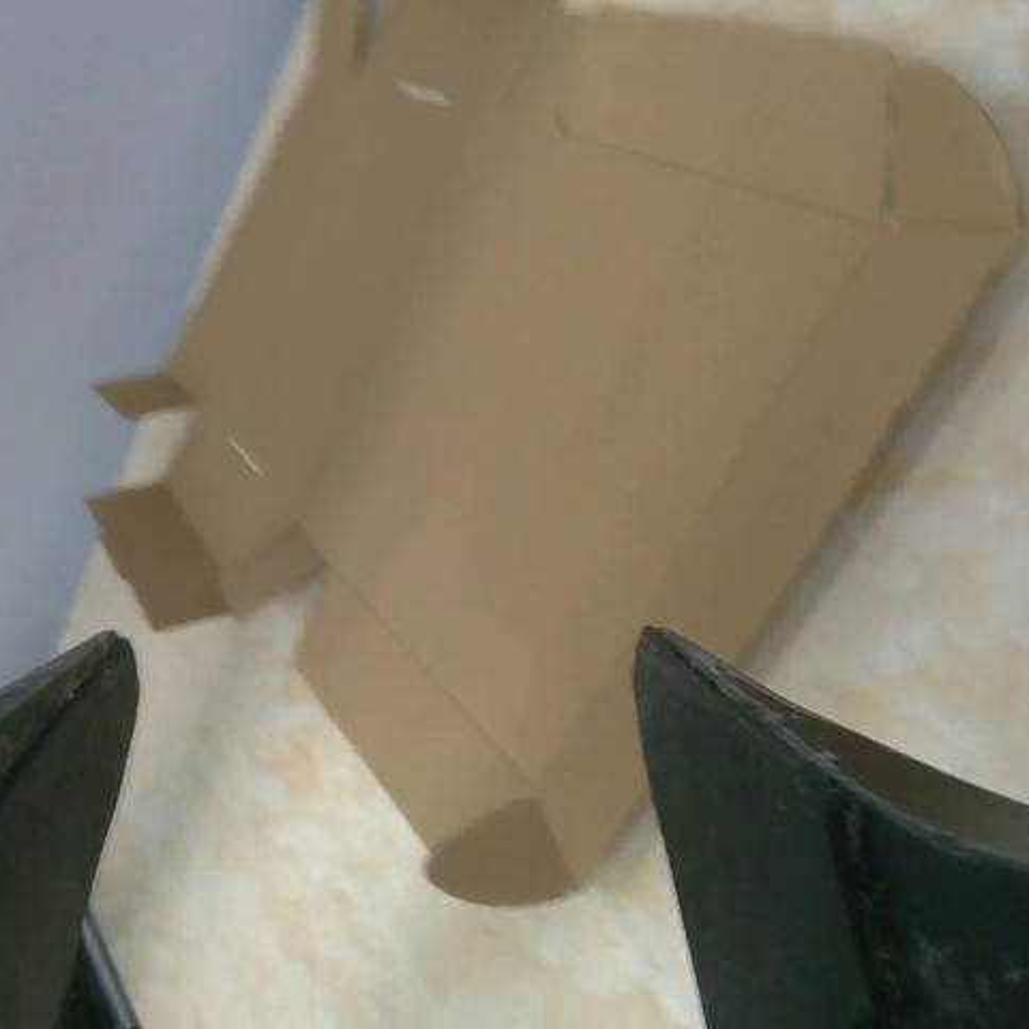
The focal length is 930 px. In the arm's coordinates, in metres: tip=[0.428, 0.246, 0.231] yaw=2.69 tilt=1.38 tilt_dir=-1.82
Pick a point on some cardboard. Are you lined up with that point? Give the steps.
Cardboard: at (564, 344)
Going straight down, the gripper lands at: (891, 784)
Offset right in the picture ≈ -0.100 m
Offset up in the picture ≈ 0.208 m
Picture right, in the arm's axes = (cos(yaw), sin(yaw)) = (cos(2.69), sin(2.69)) = (-0.900, 0.436)
Picture up, in the arm's axes = (-sin(yaw), cos(yaw)) = (-0.436, -0.900)
Move = offset right × picture right + offset up × picture up = -0.100 × (-0.900, 0.436) + 0.208 × (-0.436, -0.900) = (-0.001, -0.231) m
New position = tip + move = (0.428, 0.246) + (-0.001, -0.231) = (0.427, 0.015) m
Length of the move = √((-0.001)² + (-0.231)²) = 0.231 m
Lined up (within 0.02 m)? 0.231 ≥ 0.02, so no
